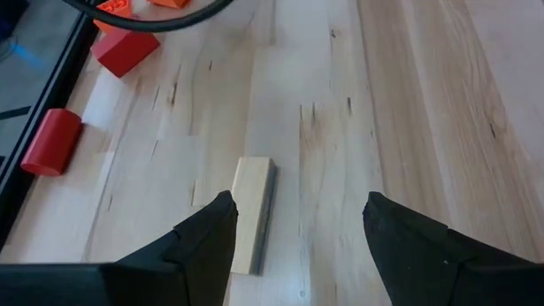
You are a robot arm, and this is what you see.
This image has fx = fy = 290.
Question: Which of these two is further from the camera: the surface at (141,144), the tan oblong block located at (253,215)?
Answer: surface at (141,144)

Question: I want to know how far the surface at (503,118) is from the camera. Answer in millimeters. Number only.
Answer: 175

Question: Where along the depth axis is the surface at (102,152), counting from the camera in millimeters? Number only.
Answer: 270

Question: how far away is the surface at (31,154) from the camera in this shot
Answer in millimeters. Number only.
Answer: 255

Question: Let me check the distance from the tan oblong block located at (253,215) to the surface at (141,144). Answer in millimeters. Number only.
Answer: 141

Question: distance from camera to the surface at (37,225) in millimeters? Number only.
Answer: 253

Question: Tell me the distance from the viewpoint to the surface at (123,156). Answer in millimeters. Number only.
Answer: 259

